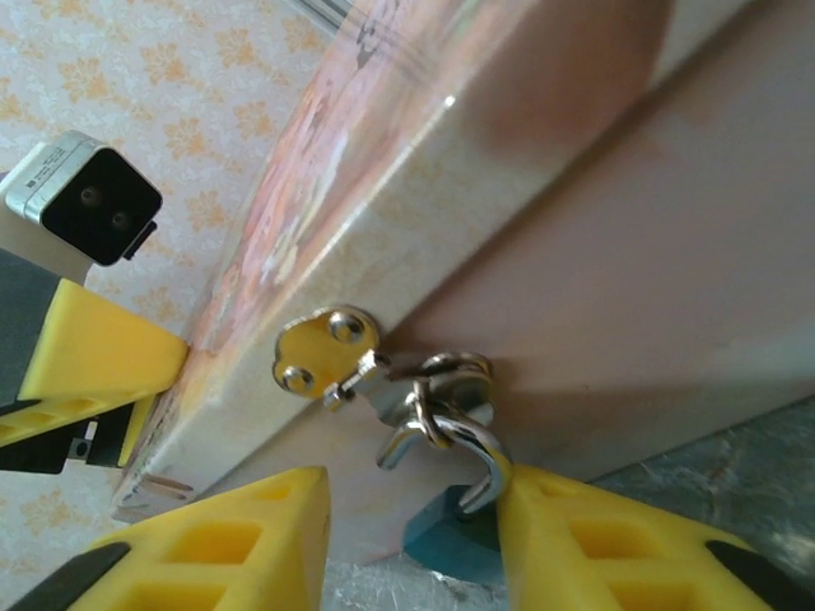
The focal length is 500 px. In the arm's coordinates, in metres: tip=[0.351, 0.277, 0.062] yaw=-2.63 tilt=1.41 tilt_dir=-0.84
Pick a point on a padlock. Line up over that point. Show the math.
Padlock: at (453, 544)
Going straight down, the gripper lands at: (460, 505)
Gap right in the image: about -0.010 m
Gap up in the image: about -0.003 m
Image right, in the arm's axes = (cos(yaw), sin(yaw)) = (cos(-2.63), sin(-2.63)) = (-0.872, -0.490)
Image up, in the arm's axes = (-sin(yaw), cos(yaw)) = (0.490, -0.872)
Move = gap right * image right + gap up * image up = -0.010 * (-0.872, -0.490) + (-0.003) * (0.490, -0.872) = (0.007, 0.008) m
Target = tip + move = (0.351, 0.277) + (0.007, 0.008) = (0.358, 0.285) m
Distance to move = sqrt(0.007^2 + 0.008^2) = 0.011 m
Lined up before the move (within 0.02 m)? 0.011 < 0.02, so yes
